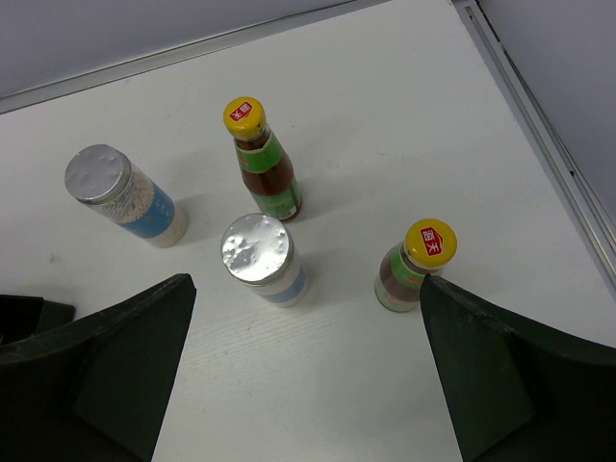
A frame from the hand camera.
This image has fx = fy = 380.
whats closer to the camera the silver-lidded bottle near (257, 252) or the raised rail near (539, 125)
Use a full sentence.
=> Of the silver-lidded bottle near (257, 252) and the raised rail near (539, 125), the shallower in depth is the silver-lidded bottle.
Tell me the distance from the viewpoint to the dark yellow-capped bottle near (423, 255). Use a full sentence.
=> The dark yellow-capped bottle near (423, 255) sits 24.4 cm from the camera.
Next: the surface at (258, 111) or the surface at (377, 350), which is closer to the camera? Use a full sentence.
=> For the surface at (258, 111) versus the surface at (377, 350), closer to the camera is the surface at (258, 111).
